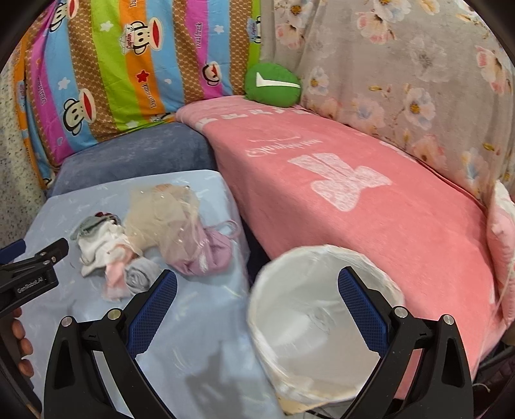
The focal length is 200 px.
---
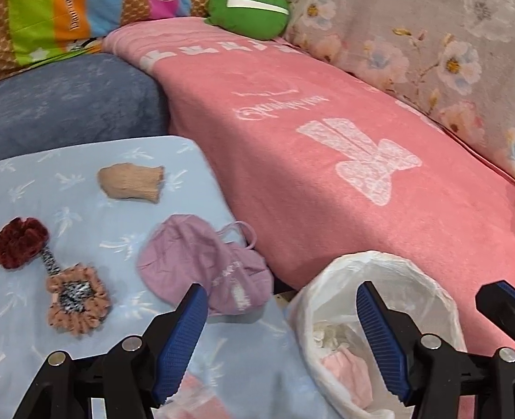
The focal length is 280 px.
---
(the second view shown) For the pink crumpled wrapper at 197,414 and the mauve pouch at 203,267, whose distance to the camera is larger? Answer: the mauve pouch
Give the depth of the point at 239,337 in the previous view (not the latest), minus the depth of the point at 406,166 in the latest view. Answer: -0.306 meters
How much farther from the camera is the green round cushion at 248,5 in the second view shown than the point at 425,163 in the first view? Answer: 0.299 meters
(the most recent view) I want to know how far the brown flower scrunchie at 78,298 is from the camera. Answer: 0.231 meters
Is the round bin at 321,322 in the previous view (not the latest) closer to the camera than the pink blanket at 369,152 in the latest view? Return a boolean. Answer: true
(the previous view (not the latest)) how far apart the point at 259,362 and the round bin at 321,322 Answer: 0.305 meters
